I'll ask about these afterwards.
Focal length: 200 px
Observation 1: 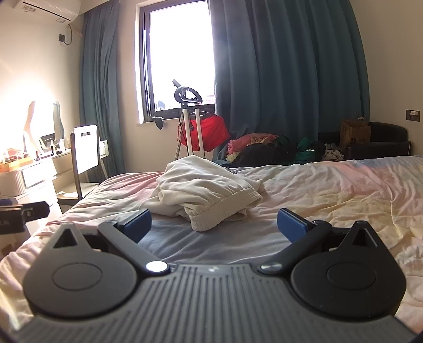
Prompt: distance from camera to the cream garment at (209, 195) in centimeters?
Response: Around 42 cm.

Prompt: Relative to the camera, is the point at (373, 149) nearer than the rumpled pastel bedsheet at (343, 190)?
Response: No

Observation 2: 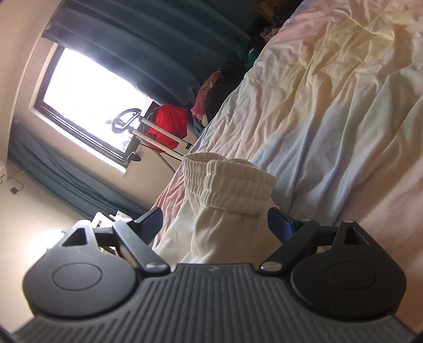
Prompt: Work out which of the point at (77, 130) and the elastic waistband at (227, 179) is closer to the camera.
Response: The elastic waistband at (227, 179), I think.

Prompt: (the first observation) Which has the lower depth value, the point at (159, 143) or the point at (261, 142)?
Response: The point at (261, 142) is nearer.

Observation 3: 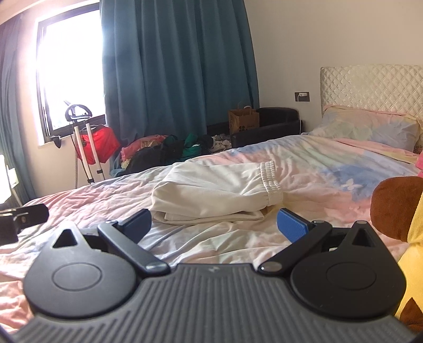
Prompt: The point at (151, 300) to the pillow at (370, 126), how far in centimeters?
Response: Looks like 115 cm.

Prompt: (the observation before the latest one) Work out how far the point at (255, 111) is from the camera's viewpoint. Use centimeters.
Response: Somewhere near 45 cm.

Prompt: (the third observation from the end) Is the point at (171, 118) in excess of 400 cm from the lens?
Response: No

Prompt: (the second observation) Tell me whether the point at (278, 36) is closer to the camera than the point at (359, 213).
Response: No

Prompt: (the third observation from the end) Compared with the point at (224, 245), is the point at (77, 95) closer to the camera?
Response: No

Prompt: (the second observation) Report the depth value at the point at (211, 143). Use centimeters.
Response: Estimated at 60 cm.

